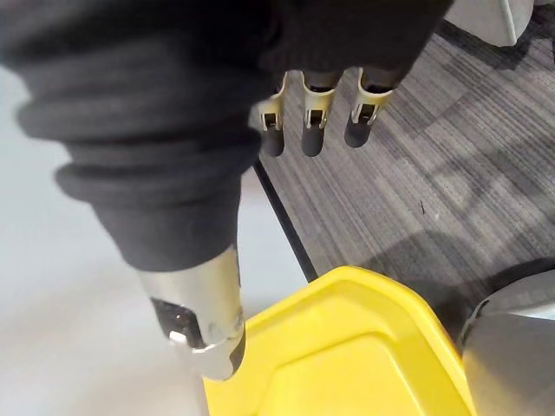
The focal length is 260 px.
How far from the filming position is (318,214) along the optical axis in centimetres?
77.7

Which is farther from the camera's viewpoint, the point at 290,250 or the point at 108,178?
the point at 290,250

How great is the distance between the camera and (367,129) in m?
0.153

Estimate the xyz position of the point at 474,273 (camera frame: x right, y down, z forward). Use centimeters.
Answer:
(40.1, 11.0, 50.8)

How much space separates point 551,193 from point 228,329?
625 mm

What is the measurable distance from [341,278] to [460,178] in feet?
1.453

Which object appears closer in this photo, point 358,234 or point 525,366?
point 525,366

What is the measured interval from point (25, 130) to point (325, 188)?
0.756 metres

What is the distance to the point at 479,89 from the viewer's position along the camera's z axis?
0.531 m

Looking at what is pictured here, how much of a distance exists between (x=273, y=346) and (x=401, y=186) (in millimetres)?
495

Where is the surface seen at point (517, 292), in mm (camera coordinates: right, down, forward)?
(224, 68, 233)

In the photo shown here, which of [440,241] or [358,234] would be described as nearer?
[440,241]

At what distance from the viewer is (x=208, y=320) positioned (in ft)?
0.225

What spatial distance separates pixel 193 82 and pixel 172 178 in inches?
0.65

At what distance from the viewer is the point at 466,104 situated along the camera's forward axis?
54.5 cm

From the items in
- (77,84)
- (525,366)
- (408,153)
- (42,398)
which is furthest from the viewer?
(408,153)

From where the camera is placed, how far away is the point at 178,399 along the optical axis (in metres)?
0.364

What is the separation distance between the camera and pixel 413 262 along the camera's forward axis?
0.587 m

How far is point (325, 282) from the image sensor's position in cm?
28.5

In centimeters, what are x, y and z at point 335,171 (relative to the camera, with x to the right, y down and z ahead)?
(19.0, -13.2, 75.2)

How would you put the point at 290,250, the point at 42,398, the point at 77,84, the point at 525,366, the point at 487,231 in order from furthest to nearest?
the point at 290,250 > the point at 487,231 > the point at 42,398 > the point at 525,366 > the point at 77,84

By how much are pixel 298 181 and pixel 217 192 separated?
0.803m

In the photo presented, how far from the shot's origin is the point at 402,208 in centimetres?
61.4
